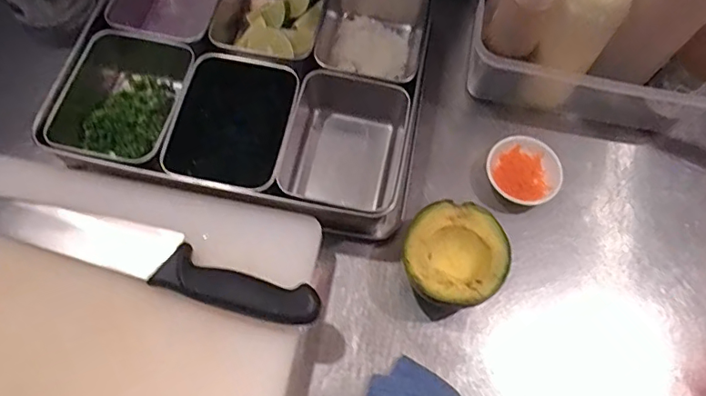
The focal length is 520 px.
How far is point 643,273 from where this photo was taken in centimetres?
49.9

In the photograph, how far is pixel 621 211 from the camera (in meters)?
0.520

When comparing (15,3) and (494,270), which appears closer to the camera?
(494,270)

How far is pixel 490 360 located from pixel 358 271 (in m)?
0.142

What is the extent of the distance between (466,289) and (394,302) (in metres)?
0.074

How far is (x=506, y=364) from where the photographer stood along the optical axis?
0.465m

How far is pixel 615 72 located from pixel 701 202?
0.165 metres

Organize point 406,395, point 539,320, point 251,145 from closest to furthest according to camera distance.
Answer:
point 406,395 → point 539,320 → point 251,145

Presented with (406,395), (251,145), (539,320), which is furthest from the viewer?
(251,145)

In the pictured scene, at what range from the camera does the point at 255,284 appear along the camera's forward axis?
42.1cm

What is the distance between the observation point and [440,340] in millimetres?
471

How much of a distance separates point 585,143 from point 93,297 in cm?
50.3

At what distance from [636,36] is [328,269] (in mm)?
359

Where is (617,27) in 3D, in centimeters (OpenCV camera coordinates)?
(24.0, -15.5, 47.2)

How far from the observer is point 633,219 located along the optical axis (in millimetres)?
519

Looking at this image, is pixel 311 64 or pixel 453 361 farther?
pixel 311 64

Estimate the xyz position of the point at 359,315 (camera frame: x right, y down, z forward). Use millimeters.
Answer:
(6, 108, 477)

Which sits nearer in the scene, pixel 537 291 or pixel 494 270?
pixel 494 270

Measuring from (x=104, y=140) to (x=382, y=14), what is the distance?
0.331m

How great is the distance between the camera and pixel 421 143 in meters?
0.553

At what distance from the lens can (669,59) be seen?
49.3cm

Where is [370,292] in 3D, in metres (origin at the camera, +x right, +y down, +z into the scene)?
(0.017, 0.088, 0.486)

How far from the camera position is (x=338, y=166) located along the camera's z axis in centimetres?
52.2
